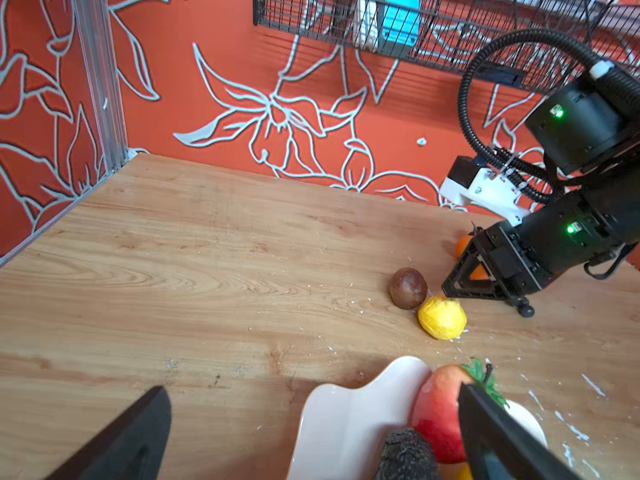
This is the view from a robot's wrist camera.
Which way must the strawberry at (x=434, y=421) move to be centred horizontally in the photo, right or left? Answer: Left.
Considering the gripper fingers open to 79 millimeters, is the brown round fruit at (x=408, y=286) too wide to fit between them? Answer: No.
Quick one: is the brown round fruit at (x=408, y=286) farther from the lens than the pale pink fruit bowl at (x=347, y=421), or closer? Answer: Farther.
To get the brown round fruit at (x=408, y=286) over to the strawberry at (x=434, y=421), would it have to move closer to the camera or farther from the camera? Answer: Closer.
